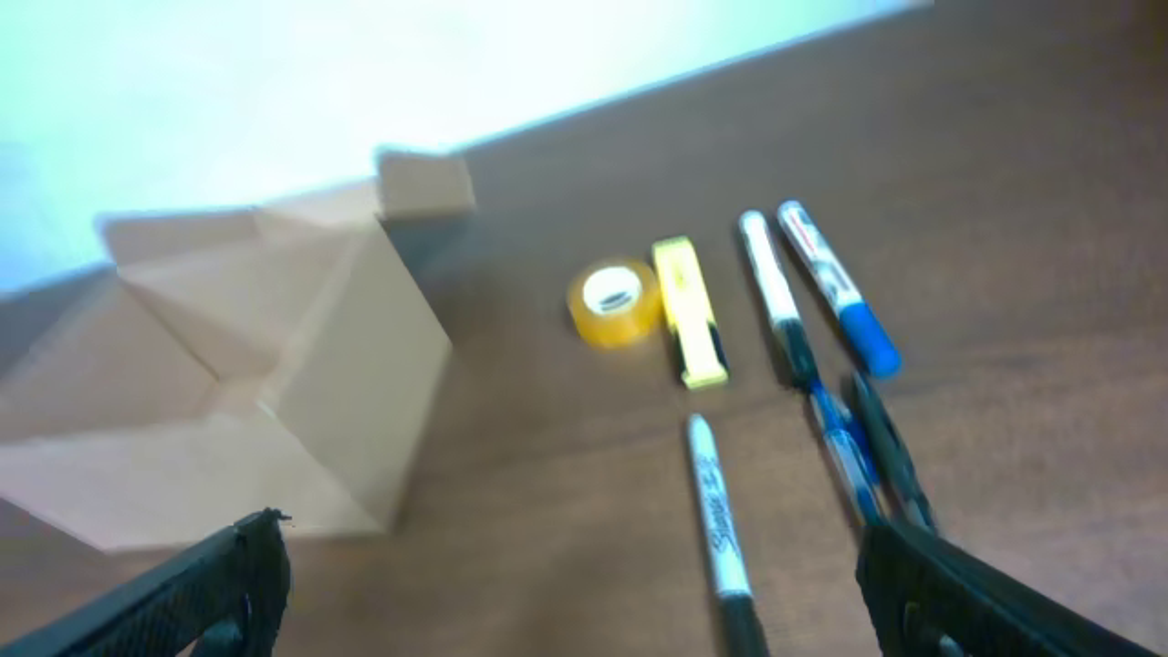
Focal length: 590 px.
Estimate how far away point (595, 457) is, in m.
0.294
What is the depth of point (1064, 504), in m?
0.219
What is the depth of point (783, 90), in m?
0.505
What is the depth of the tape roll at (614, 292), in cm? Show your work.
Actual span ≈ 5.2 cm
Edges: (574, 317), (659, 288)
Span in the image = √((659 - 574)² + (317 - 288)²) = 90 px
Depth = focal length · actual span / span in the image = 590 · 5.2 / 90 = 34.1 cm
